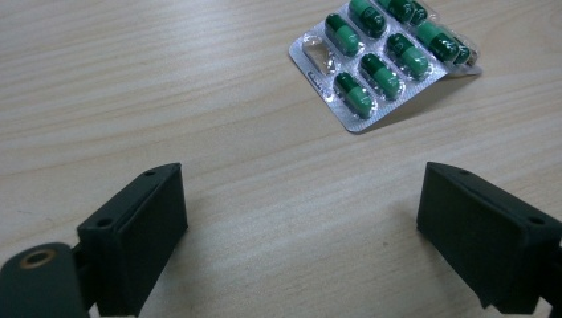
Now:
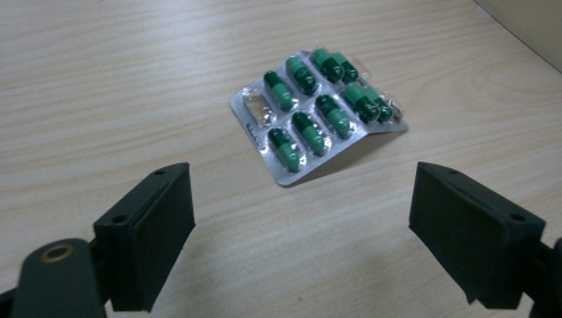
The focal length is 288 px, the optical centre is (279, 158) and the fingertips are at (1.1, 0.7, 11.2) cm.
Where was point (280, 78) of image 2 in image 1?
[344, 20]
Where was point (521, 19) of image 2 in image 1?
out of view
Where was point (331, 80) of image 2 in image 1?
[399, 21]
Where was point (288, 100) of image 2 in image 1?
[355, 42]
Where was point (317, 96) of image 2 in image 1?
[387, 37]
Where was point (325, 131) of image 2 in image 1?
[398, 73]
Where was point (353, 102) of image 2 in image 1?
[427, 42]
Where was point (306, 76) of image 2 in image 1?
[375, 15]
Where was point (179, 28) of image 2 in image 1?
out of view
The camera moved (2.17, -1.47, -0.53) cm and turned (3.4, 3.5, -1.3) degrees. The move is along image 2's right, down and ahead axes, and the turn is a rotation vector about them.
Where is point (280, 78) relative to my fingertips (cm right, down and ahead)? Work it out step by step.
Match in image 1: (344, 20)
Lens distortion: small
Without the rotation = (344, 20) rotated by (-3.4, -3.5, 1.3) degrees = (327, 43)
Shift in x = 327 - 280 = 47 px
Pixels from centre = 327 - 279 = 48 px
Depth = (focal length × move right - pixels from centre × move ahead) / shift = (288 × 2.17 - 48 × (-0.53)) / 47 = (624.96 - (-25.44)) / 47 = 650.4 / 47 = 13.8 cm
Right of the camera = (x - centre x) × depth / focal length = (280 - 279) × 13.8 / 288 = 0.0 cm
Down from the camera = (y - centre y) × depth / focal length = (78 - 158) × 13.8 / 288 = -3.8 cm
From the fingertips = (right, down, depth) - fingertips = (0.0, -3.8, 13.8) - (1.1, 0.7, 11.2) = (-1.1, -4.5, 2.6) cm
Between the fingers? no
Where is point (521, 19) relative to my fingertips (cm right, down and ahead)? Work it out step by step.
Match in image 1: out of view, so can't triangulate
Estimated depth ≈ 19.5 cm
Right of the camera = (x - centre x) × depth / focal length = (521 - 279) × 19.5 / 288 = 16.4 cm
Down from the camera = (y - centre y) × depth / focal length = (19 - 158) × 19.5 / 288 = -9.4 cm
From the fingertips = (right, down, depth) - fingertips = (16.4, -9.4, 19.5) - (1.1, 0.7, 11.2) = (15.3, -10.1, 8.3) cm
Between the fingers? no
